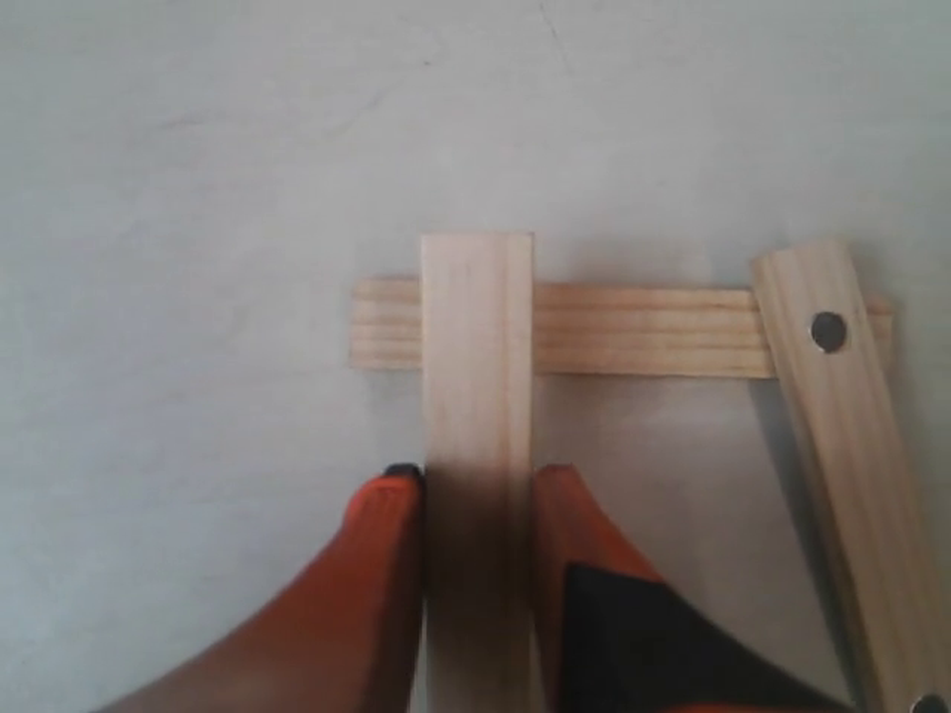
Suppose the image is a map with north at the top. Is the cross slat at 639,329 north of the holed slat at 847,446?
Yes

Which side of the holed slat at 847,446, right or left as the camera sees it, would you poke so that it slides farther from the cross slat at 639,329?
Left

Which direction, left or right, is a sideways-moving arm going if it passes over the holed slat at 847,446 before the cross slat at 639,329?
Left

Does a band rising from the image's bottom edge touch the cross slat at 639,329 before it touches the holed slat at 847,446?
No

